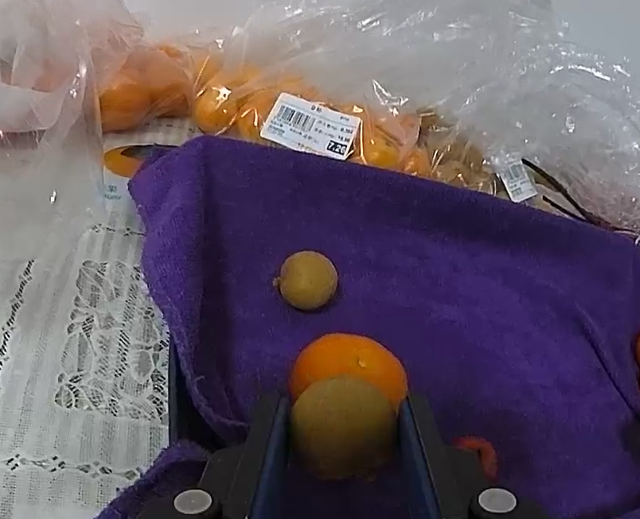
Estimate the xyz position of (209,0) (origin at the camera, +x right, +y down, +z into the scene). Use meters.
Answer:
(-0.085, -0.198, 0.329)

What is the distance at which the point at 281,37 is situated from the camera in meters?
0.324

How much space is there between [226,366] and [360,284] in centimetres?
8.7

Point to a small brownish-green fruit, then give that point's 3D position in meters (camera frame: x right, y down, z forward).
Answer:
(343, 427), at (0.005, 0.039, 0.109)

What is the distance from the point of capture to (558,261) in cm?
30.6

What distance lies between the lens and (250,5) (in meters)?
0.328

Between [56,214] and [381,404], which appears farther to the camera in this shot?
[56,214]

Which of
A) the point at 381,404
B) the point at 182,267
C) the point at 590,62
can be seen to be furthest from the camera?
the point at 590,62

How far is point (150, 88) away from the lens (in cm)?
29.6

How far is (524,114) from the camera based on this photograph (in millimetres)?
378

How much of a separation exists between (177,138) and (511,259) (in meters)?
0.227

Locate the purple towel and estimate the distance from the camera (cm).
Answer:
(431, 274), 26.0 cm

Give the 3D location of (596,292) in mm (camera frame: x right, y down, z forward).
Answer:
(189, 21, 296)

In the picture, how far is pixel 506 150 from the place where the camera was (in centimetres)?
35.3

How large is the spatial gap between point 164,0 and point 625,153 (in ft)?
1.481

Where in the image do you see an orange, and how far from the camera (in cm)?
(349, 362), 15.5 cm

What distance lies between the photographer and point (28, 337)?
0.157m

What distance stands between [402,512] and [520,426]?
7.7 cm

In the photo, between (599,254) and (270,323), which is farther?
(599,254)

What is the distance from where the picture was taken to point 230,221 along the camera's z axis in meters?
0.222
